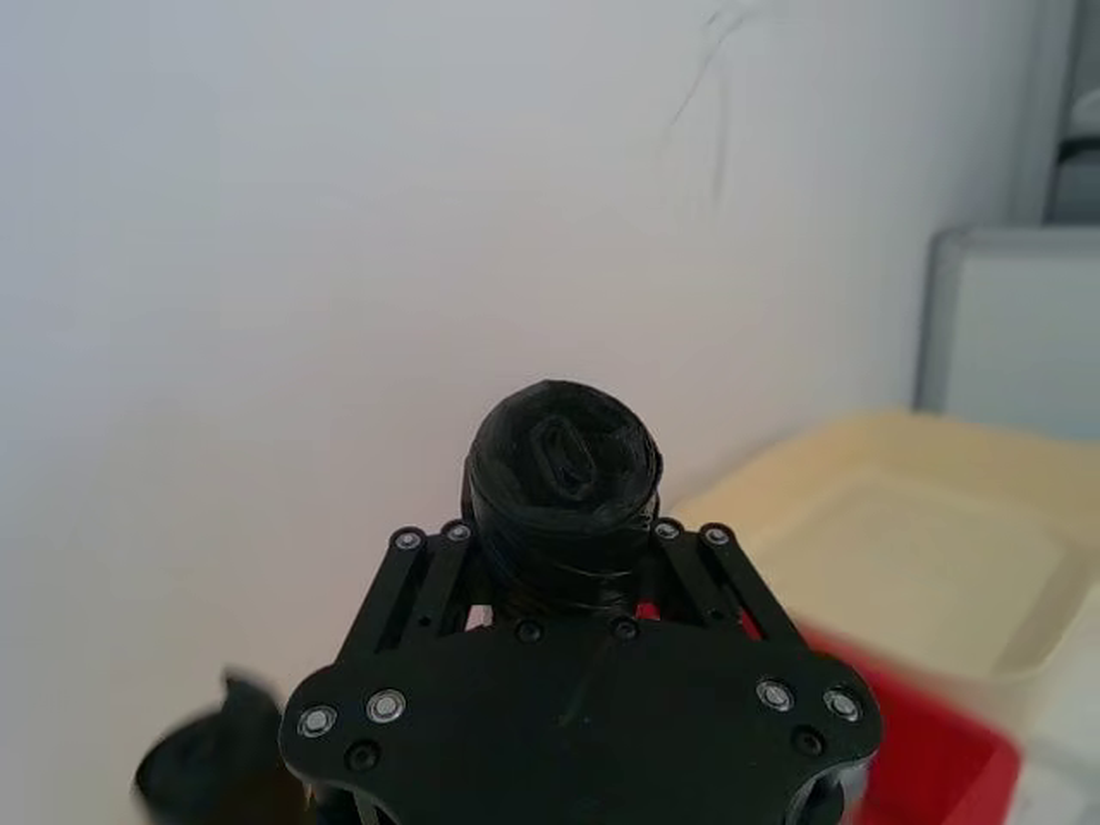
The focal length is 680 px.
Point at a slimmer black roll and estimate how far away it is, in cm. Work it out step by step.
Position in the image: (562, 464)
Edges: (470, 497), (657, 497)
Size in pixels = 657 - 470 = 187 px
Actual size ≈ 4.1 cm
Distance from the camera = focal length * actual size / size in pixels = 680 * 4.1 / 187 = 14.9 cm
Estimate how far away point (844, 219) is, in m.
0.634
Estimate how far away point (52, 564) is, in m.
0.290
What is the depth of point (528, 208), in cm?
42.1
